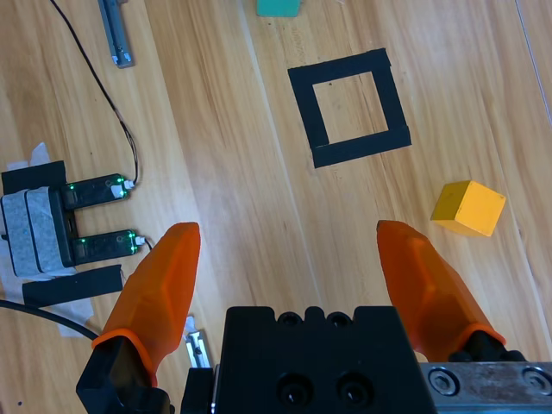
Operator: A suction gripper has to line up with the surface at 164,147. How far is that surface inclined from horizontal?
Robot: about 0 deg
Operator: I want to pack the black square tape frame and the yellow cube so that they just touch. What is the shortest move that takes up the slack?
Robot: about 0.052 metres
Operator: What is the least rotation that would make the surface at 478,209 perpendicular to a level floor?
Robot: about 90 deg
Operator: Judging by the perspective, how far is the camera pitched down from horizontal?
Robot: about 84 deg
